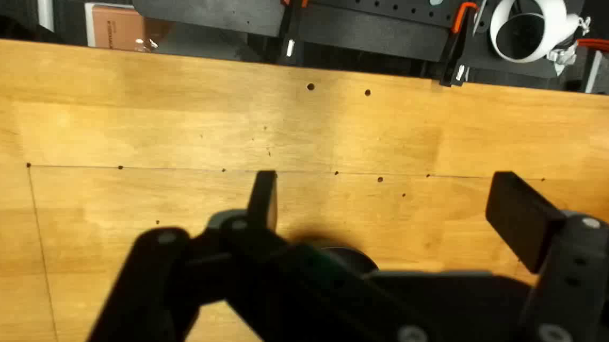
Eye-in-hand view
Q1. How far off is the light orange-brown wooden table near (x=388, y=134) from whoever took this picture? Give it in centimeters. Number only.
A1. 60

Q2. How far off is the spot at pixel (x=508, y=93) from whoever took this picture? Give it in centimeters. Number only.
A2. 62

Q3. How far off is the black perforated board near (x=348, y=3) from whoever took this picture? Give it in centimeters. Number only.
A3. 53

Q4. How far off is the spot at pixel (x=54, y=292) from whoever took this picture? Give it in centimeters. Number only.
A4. 58

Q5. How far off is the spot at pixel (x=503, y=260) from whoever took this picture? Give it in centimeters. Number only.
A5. 72

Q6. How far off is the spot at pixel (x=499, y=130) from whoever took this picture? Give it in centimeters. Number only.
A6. 64

